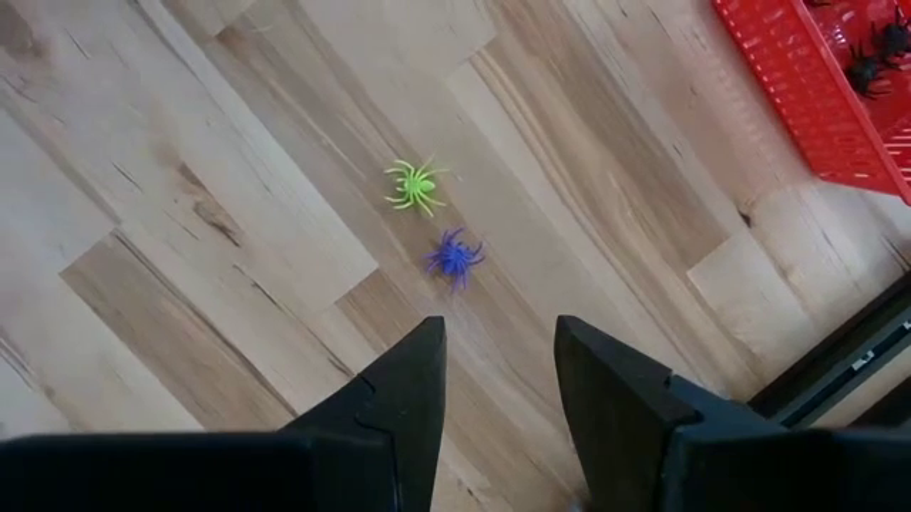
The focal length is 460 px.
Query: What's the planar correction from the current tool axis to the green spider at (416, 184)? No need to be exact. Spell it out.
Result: left by four centimetres; up by zero centimetres
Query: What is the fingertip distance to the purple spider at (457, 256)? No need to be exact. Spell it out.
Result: fifteen centimetres
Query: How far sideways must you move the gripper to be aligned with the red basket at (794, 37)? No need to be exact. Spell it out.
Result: right by fourteen centimetres
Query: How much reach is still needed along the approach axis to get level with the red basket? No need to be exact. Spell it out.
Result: fourteen centimetres
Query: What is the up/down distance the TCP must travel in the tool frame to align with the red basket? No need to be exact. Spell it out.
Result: up by eight centimetres
